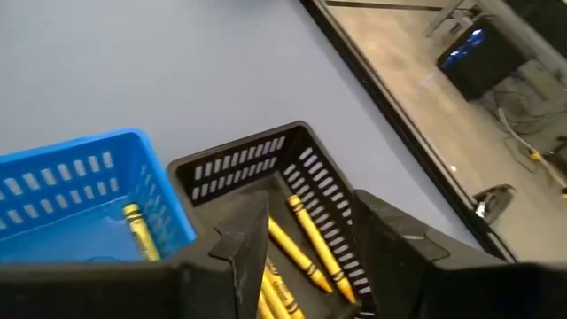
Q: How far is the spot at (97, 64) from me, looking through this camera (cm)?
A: 24.0 centimetres
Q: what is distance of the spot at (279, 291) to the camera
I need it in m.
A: 0.194 metres
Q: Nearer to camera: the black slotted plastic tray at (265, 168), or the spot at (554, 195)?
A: The black slotted plastic tray at (265, 168)
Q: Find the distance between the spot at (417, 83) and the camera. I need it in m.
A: 2.178 metres
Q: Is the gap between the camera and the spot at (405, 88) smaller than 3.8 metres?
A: Yes
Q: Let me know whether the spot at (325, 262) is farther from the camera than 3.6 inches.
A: Yes
